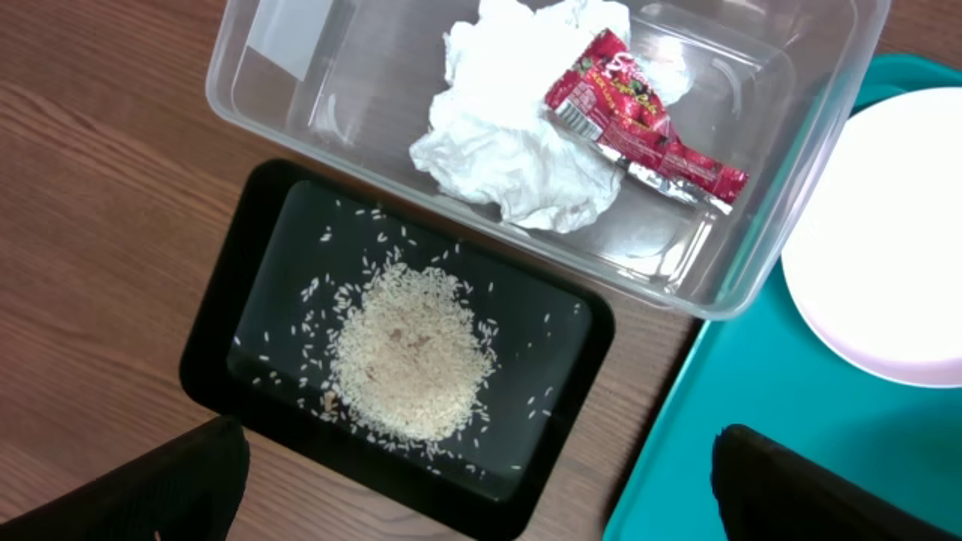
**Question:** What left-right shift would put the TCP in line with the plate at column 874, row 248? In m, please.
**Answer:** right 0.262 metres

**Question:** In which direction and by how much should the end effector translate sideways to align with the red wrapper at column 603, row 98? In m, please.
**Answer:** right 0.077 metres

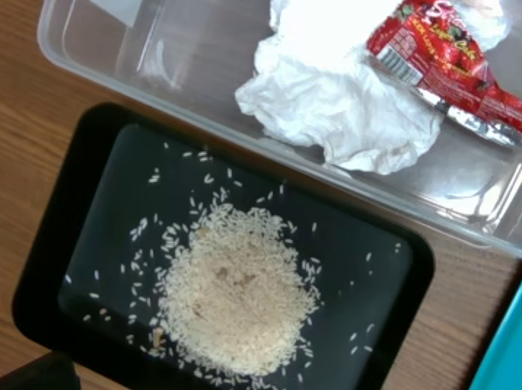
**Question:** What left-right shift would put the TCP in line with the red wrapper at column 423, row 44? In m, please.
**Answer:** right 0.077 metres

